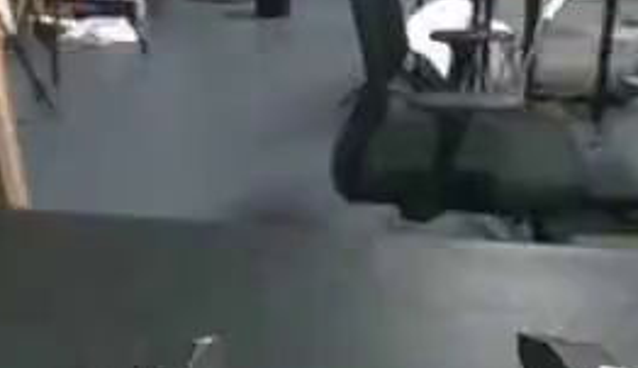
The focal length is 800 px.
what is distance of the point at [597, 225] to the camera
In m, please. about 2.524m
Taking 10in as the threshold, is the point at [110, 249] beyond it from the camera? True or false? true
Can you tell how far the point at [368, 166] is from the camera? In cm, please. about 164.9cm
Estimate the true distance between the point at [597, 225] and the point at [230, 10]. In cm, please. about 381.5cm
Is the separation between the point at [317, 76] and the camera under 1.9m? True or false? false
